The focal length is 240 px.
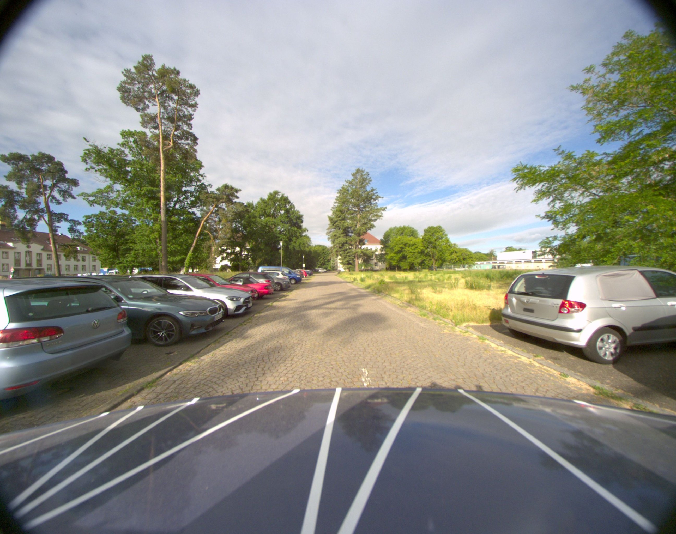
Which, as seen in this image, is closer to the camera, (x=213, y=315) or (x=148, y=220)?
(x=213, y=315)

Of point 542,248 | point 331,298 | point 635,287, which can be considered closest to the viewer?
point 635,287

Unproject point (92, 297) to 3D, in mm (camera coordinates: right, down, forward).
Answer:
(-3614, 408, 3477)

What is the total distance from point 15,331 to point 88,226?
76.5m

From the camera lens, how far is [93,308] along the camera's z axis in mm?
3497

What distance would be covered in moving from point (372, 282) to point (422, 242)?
40265 millimetres

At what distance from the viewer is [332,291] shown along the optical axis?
57.1 ft

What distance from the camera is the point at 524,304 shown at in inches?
177

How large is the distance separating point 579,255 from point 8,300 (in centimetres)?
1247

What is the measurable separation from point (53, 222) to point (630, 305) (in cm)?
6464

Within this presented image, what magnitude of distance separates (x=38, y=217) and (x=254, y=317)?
57533 millimetres

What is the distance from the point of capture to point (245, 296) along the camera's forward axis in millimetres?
8643

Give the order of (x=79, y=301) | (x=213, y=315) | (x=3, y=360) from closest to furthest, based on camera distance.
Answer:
(x=3, y=360), (x=79, y=301), (x=213, y=315)

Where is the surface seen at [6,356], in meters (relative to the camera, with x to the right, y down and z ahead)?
(-3.47, 0.90, 2.47)

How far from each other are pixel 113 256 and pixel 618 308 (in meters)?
81.1

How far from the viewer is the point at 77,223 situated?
42894 mm

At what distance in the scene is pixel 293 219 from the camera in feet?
249

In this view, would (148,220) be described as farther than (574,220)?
Yes

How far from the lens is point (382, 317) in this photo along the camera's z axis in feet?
26.1

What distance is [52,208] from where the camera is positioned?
40.2 meters

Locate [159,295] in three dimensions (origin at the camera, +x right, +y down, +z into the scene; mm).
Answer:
(-4776, 687, 6294)

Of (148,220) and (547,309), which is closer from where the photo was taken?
(547,309)

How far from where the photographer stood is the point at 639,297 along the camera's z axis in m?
3.78
